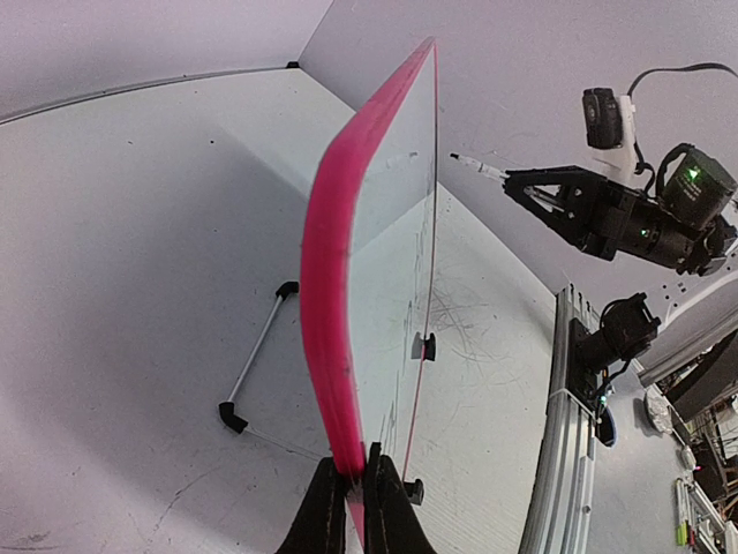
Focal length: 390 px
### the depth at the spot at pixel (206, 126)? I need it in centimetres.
Roughly 46.1 centimetres

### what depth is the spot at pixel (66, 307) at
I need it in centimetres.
Roughly 24.1 centimetres

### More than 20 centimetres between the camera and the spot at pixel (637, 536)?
Yes

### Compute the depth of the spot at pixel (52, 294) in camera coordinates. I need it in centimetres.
Roughly 23.9 centimetres

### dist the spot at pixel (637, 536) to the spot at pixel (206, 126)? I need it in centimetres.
Roughly 87.7 centimetres

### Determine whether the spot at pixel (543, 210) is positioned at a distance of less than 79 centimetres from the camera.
Yes

